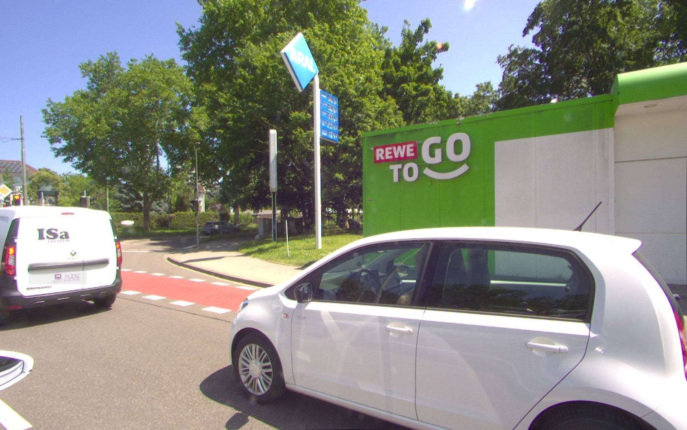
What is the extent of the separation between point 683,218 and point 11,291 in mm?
11545

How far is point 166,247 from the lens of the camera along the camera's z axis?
2258 centimetres

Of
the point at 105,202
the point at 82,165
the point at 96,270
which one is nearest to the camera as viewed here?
the point at 96,270

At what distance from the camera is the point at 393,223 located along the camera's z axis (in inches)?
388

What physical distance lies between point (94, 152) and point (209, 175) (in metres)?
11.8

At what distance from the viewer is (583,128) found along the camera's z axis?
7435 millimetres

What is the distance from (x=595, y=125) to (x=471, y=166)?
8.47 ft

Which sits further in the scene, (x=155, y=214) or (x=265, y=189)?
(x=155, y=214)

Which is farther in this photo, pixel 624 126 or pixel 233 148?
pixel 233 148

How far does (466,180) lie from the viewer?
8727 millimetres

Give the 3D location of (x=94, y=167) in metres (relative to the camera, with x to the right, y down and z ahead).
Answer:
(-29.18, -6.07, 41.20)

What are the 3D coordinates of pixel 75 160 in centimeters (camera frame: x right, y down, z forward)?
(-3023, -658, 3952)

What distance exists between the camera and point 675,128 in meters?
6.82

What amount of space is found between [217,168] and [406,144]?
42.3m

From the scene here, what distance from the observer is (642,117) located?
7.10 m

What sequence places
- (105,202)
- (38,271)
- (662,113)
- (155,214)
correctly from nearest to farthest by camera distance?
(38,271)
(662,113)
(105,202)
(155,214)

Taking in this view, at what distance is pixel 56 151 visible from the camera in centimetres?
3797

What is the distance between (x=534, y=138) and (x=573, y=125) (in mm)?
750

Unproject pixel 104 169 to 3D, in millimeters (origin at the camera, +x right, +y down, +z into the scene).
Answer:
(-25070, -5255, 36774)

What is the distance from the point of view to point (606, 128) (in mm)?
7243

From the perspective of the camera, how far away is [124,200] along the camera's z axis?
192 feet

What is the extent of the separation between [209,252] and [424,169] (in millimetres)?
11871

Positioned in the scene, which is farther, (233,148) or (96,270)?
(233,148)
